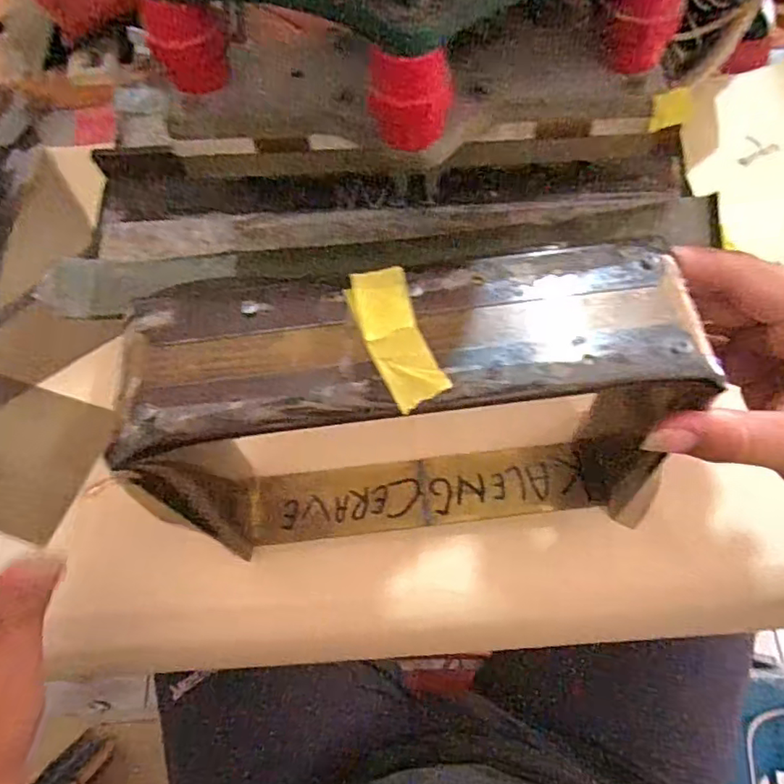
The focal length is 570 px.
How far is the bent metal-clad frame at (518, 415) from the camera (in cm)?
29.2
